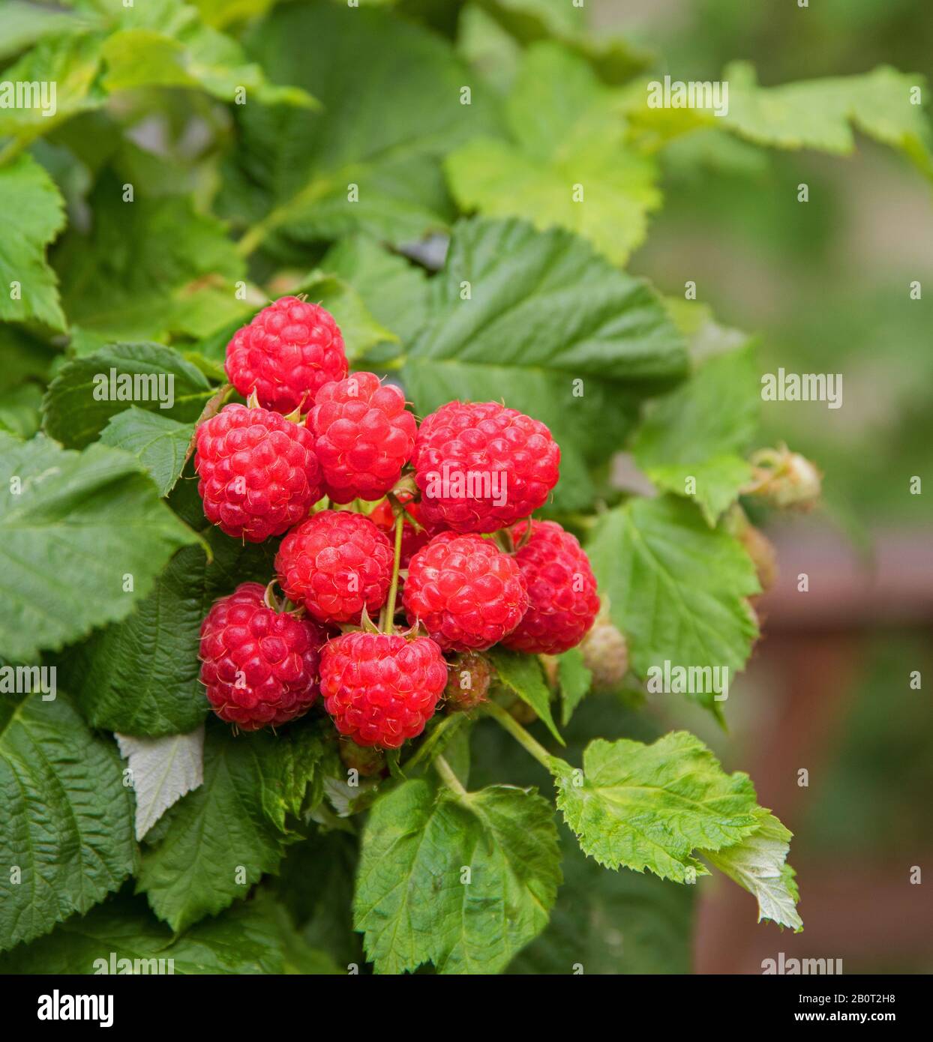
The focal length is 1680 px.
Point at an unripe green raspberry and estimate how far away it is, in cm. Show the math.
Location: (606, 656)
Edge pixels: (601, 619), (610, 690)
Size in the image = √((610 - 601)² + (690 - 619)²) = 72 px
Actual size ≈ 1.3 cm
Distance = focal length · actual size / size in the image = 1680 · 1.3 / 72 = 30.3 cm
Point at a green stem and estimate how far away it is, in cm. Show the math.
Location: (394, 572)
Edge pixels: (389, 633), (400, 509)
Size in the image = √((400 - 389)² + (633 - 509)²) = 124 px
Actual size ≈ 1.9 cm
Distance = focal length · actual size / size in the image = 1680 · 1.9 / 124 = 25.7 cm
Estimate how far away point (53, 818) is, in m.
0.271
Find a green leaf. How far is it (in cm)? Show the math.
Location: (544, 339)
Edge pixels: (433, 278), (642, 395)
Size in the image = √((642 - 433)² + (395 - 278)²) = 240 px
Actual size ≈ 4.6 cm
Distance = focal length · actual size / size in the image = 1680 · 4.6 / 240 = 32.2 cm
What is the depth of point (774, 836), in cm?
26.4
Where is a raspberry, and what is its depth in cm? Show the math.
Location: (483, 466)
Edge pixels: (415, 470), (560, 461)
Size in the image = √((560 - 415)² + (470 - 461)²) = 145 px
Actual size ≈ 2.2 cm
Distance = focal length · actual size / size in the image = 1680 · 2.2 / 145 = 25.5 cm
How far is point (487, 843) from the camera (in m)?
0.272
